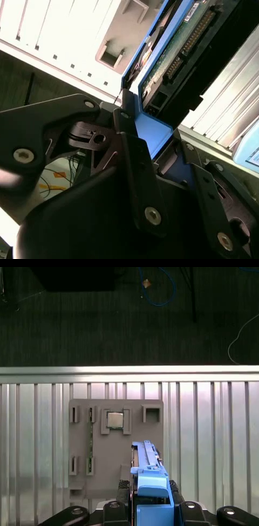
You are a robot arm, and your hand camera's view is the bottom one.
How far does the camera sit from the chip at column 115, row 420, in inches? Approximately 17.9 in
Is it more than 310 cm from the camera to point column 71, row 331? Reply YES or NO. NO
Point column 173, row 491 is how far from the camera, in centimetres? Approximately 12.8 cm
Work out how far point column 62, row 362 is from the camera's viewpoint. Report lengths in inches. Approximately 51.5 in
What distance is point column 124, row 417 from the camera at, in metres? Approximately 0.458 m
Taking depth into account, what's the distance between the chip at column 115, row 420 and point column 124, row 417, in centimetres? Approximately 2.2 cm
